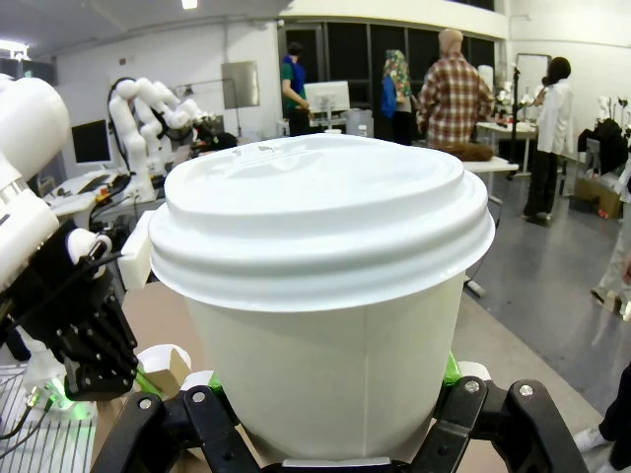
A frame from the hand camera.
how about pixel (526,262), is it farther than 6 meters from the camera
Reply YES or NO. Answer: NO
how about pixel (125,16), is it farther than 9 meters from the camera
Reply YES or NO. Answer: NO
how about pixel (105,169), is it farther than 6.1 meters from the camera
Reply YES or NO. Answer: NO
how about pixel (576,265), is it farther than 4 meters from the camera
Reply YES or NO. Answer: NO
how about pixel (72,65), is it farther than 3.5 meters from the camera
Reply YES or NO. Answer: YES
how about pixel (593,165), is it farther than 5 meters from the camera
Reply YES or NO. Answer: NO
